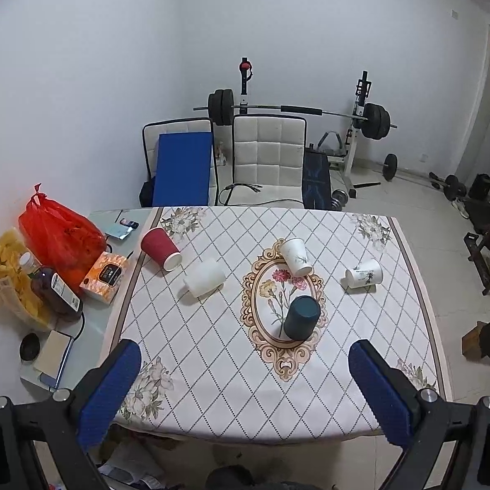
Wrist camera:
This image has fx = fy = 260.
- To get to the red cup at (157, 243), must the bottle at (49, 284) move right or left in the picture?
- Right.
- Which horizontal direction in the frame leads the bottle at (49, 284) to the plain white cup at (368, 273)?
- Right.
- In the robot's view, is the red cup at (157, 243) wider than 16 cm? Yes or no?
- No.
